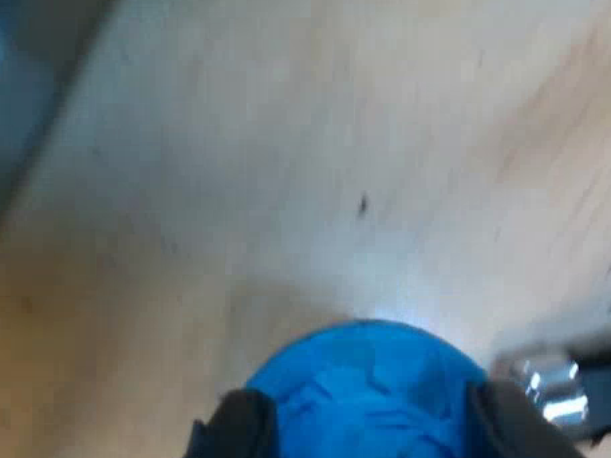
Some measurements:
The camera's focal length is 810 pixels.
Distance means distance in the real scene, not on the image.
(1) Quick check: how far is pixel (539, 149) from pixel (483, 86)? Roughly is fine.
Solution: 23 mm
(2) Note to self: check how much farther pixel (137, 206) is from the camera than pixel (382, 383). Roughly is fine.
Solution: 90 mm
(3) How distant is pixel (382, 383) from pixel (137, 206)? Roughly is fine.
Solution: 109 mm
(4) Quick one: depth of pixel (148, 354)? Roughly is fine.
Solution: 210 mm
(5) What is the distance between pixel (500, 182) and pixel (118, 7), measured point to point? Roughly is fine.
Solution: 109 mm
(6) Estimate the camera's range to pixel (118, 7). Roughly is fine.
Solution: 213 mm
